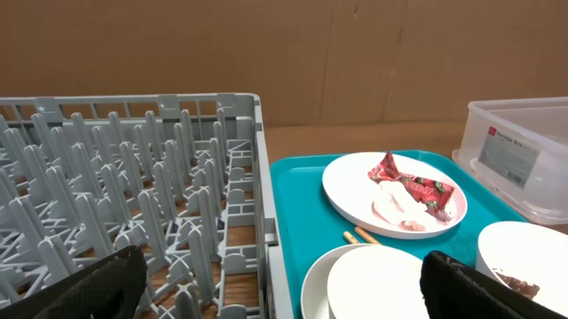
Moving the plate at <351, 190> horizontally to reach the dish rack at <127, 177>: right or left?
left
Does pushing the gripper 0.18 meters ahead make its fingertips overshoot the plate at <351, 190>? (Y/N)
N
